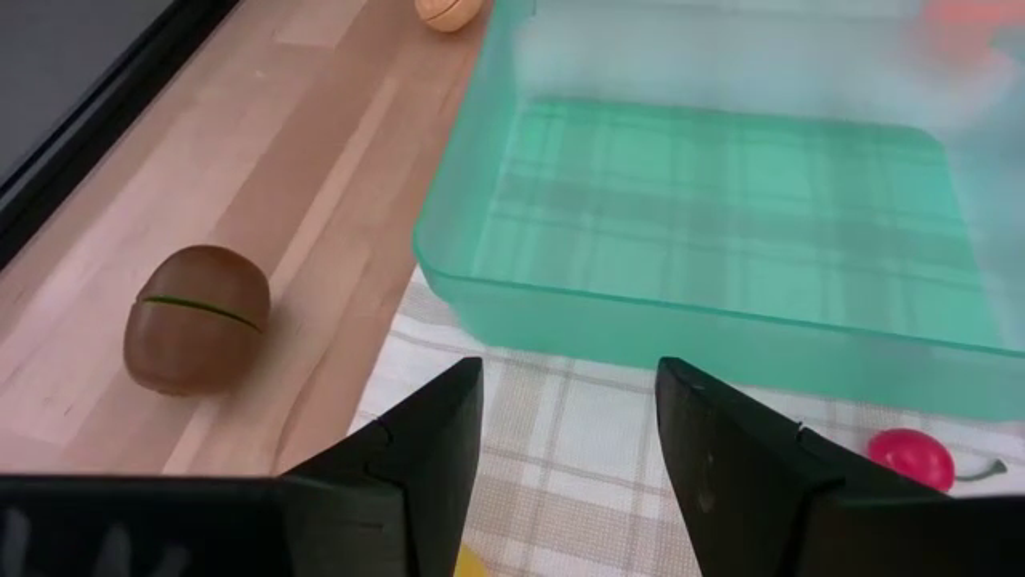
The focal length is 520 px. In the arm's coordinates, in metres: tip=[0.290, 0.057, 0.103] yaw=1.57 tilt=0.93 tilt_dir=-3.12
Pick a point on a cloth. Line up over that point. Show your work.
Cloth: pixel (574, 512)
Spot straight below the gripper: (553, 498)
Gap right in the picture ≈ 0.008 m
Gap up in the picture ≈ -0.005 m
Picture right, in the arm's axes = (cos(yaw), sin(yaw)) = (cos(1.57), sin(1.57)) = (0.001, 1.000)
Picture up, in the arm's axes = (-sin(yaw), cos(yaw)) = (-1.000, 0.001)
Move = gap right × picture right + gap up × picture up = 0.008 × (0.001, 1.000) + (-0.005) × (-1.000, 0.001) = (0.005, 0.008) m
Target = tip + move = (0.290, 0.057) + (0.005, 0.008) = (0.295, 0.065) m
Length of the move = √(0.005² + 0.008²) = 0.009 m
Already lined up (within 0.02 m)? 0.009 < 0.02, so yes
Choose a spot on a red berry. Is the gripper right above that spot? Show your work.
Red berry: pixel (905, 449)
Spot straight below the gripper: (553, 498)
Gap right in the picture ≈ 0.134 m
Gap up in the picture ≈ 0.013 m
Picture right, in the arm's axes = (cos(yaw), sin(yaw)) = (cos(1.57), sin(1.57)) = (0.001, 1.000)
Picture up, in the arm's axes = (-sin(yaw), cos(yaw)) = (-1.000, 0.001)
Move = gap right × picture right + gap up × picture up = 0.134 × (0.001, 1.000) + 0.013 × (-1.000, 0.001) = (-0.013, 0.134) m
Target = tip + move = (0.290, 0.057) + (-0.013, 0.134) = (0.277, 0.191) m
Length of the move = √((-0.013)² + 0.134²) = 0.135 m
Lined up (within 0.02 m)? 0.135 ≥ 0.02, so no
